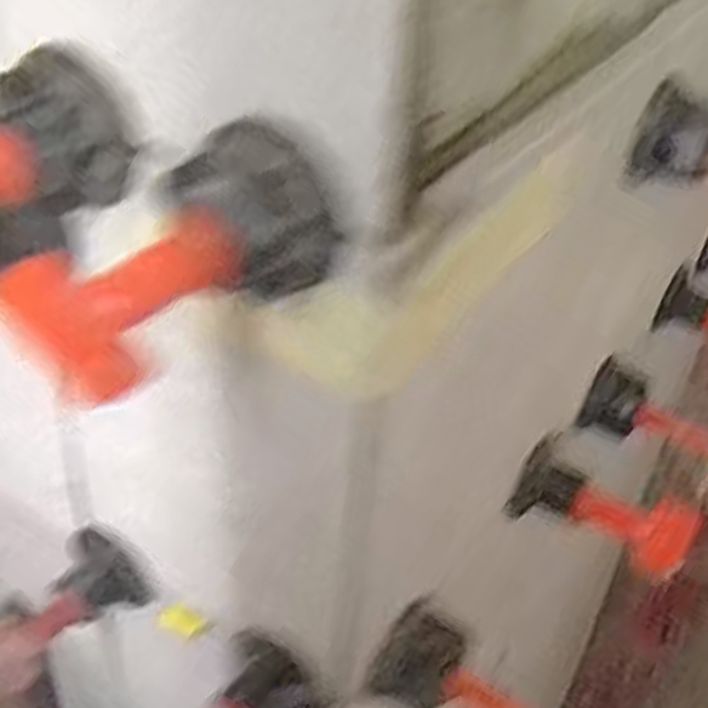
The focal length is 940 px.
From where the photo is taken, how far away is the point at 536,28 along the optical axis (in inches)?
8.72

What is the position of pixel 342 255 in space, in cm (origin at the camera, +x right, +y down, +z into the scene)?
(-0.2, -1.8, 17.3)

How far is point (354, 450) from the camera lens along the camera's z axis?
19.9 centimetres

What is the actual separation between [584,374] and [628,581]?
523 millimetres

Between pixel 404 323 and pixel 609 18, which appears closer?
pixel 404 323

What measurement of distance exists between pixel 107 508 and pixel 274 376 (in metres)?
0.109

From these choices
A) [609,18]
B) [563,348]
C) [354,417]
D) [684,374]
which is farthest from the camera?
[684,374]

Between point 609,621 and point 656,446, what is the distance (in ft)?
0.731

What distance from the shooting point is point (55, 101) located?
18.5 cm

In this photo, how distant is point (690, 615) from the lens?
0.817 meters

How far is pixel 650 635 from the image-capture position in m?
0.848

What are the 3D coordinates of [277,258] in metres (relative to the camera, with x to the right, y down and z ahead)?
(-0.014, -0.017, 0.167)

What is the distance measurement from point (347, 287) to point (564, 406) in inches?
7.59

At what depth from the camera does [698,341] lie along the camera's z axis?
2.178 feet

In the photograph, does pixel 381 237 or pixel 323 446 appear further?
pixel 323 446

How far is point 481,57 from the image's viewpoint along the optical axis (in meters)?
0.201

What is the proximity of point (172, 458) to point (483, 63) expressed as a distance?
4.77 inches

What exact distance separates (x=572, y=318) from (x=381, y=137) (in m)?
0.185

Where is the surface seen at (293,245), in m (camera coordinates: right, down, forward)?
(-0.011, -0.019, 0.169)

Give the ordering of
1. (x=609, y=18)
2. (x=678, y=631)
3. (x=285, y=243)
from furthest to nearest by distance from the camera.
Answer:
(x=678, y=631) → (x=609, y=18) → (x=285, y=243)

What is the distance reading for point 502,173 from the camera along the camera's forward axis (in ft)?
0.656

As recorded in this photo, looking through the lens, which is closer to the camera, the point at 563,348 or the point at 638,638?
the point at 563,348

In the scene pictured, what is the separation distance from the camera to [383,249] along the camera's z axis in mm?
170
